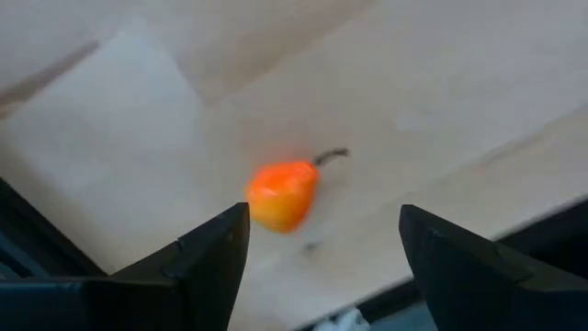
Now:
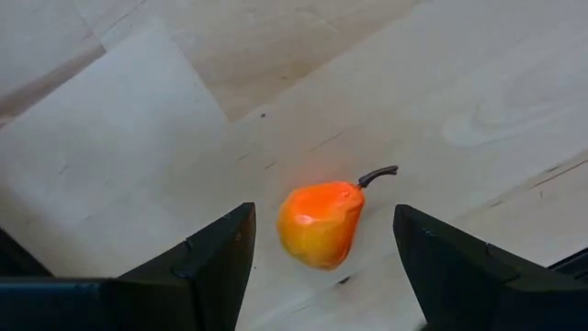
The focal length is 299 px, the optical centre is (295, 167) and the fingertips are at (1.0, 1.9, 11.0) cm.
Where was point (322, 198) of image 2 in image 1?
[284, 175]
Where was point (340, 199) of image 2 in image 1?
[299, 176]
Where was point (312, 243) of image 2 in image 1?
[275, 212]
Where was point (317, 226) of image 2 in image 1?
[279, 199]
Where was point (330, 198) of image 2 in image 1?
[290, 175]
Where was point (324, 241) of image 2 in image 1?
[285, 211]
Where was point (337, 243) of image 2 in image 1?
[296, 212]
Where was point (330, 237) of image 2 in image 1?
[290, 208]
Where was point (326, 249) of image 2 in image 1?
[287, 217]
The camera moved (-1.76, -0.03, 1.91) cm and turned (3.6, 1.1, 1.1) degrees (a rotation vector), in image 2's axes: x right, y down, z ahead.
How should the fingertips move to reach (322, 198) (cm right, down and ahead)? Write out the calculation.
In image 1: (284, 175)
Lens distortion: small
Without the rotation = (284, 175) rotated by (-3.6, -1.1, -1.1) degrees = (279, 194)
Parallax in x = 279 - 322 = -43 px
Pixels from centre = 279 - 295 = -16 px
Depth = (focal length × move right - pixels from centre × move ahead) / parallax = (299 × (-1.76) - (-16) × 1.91) / (-43) = (-526.24 - (-30.56)) / (-43) = -495.68 / (-43) = 11.5 cm
Right of the camera = (x - centre x) × depth / focal length = (322 - 295) × 11.5 / 299 = 1.0 cm
Down from the camera = (y - centre y) × depth / focal length = (198 - 167) × 11.5 / 299 = 1.2 cm
Offset = (right, down, depth) - fingertips = (1.0, 1.2, 11.5) - (1.0, 1.9, 11.0) = (0.0, -0.7, 0.5) cm
Would the fingertips close on that exact spot? maybe
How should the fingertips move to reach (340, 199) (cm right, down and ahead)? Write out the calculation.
In image 1: (299, 176)
Lens distortion: small
Without the rotation = (299, 176) rotated by (-3.6, -1.1, -1.1) degrees = (294, 195)
Parallax in x = 294 - 340 = -46 px
Pixels from centre = 294 - 295 = -1 px
Depth = (focal length × move right - pixels from centre × move ahead) / parallax = (299 × (-1.76) - (-1) × 1.91) / (-46) = (-526.24 - (-1.91)) / (-46) = -524.33 / (-46) = 11.4 cm
Right of the camera = (x - centre x) × depth / focal length = (340 - 295) × 11.4 / 299 = 1.7 cm
Down from the camera = (y - centre y) × depth / focal length = (199 - 167) × 11.4 / 299 = 1.2 cm
Offset = (right, down, depth) - fingertips = (1.7, 1.2, 11.4) - (1.0, 1.9, 11.0) = (0.7, -0.7, 0.4) cm
Would the fingertips close on that exact spot? maybe
